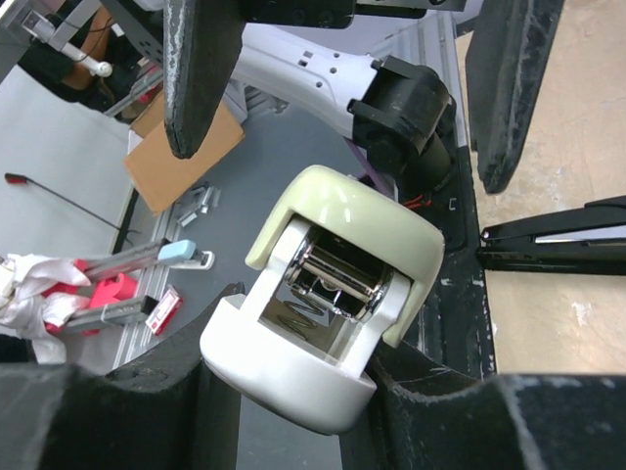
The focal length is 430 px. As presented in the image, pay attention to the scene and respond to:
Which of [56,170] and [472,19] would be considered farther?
[56,170]

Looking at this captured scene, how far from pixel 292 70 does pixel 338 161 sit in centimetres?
21.0

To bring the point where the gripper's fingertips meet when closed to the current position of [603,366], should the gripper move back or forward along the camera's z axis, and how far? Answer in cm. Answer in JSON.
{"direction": "forward", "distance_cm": 17.5}

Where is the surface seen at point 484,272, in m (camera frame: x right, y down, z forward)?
(0.162, 0.036, 0.409)

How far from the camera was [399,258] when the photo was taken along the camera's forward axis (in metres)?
0.068

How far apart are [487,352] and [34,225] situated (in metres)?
2.595

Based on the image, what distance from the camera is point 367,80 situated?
38.9 cm

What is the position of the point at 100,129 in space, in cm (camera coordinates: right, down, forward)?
(-145.2, -71.8, 282.8)

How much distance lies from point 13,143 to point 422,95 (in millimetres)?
2710

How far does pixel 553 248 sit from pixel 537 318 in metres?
0.060

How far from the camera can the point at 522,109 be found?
0.095 meters

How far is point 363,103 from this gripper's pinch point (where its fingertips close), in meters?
0.289

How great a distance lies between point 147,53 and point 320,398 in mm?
496

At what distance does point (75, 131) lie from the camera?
2.678 meters

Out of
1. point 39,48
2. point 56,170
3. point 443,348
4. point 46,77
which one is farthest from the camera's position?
point 56,170

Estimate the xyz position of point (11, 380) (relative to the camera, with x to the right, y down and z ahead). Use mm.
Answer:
(-24, 11, 32)

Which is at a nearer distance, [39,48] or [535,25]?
[535,25]

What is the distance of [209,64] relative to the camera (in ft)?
0.382

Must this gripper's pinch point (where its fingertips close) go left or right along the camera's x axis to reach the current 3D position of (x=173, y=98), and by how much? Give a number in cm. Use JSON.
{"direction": "left", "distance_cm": 2.5}

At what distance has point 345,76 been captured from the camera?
0.393 metres

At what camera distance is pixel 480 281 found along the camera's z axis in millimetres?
405

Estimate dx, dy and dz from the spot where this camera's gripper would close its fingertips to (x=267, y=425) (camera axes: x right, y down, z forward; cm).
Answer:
(-4.1, 17.9, 31.0)

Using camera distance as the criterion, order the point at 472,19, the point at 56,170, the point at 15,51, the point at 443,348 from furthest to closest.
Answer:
1. the point at 56,170
2. the point at 15,51
3. the point at 472,19
4. the point at 443,348

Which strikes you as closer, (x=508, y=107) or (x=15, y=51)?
(x=508, y=107)

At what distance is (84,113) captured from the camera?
2.770 meters

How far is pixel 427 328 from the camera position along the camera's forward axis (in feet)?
1.346

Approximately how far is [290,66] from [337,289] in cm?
36.9
